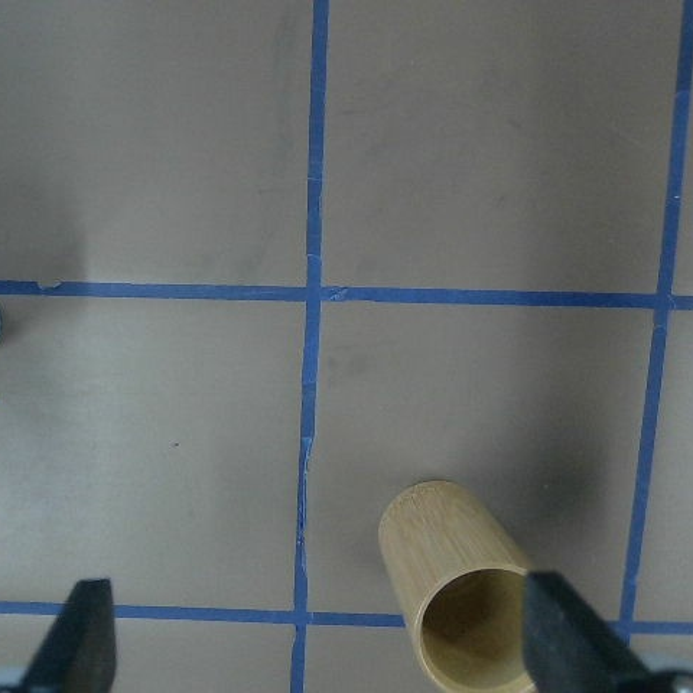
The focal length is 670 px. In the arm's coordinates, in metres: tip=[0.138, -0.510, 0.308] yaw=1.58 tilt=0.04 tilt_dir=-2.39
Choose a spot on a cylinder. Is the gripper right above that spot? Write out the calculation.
Cylinder: pixel (455, 566)
Spot straight below the gripper: (294, 392)
Gap right in the picture ≈ 0.082 m
Gap up in the picture ≈ -0.078 m
Picture right, in the arm's axes = (cos(yaw), sin(yaw)) = (cos(1.58), sin(1.58)) = (-0.009, 1.000)
Picture up, in the arm's axes = (-sin(yaw), cos(yaw)) = (-1.000, -0.009)
Move = gap right * picture right + gap up * picture up = 0.082 * (-0.009, 1.000) + (-0.078) * (-1.000, -0.009) = (0.077, 0.083) m
Target = tip + move = (0.138, -0.510) + (0.077, 0.083) = (0.215, -0.427) m
Distance to move = sqrt(0.077^2 + 0.083^2) = 0.113 m
Lined up (within 0.02 m)? 0.113 >= 0.02, so no
